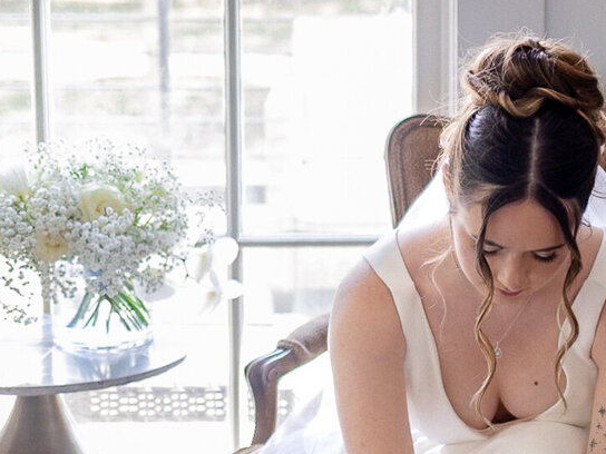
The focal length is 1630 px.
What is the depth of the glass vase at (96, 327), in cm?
255.9
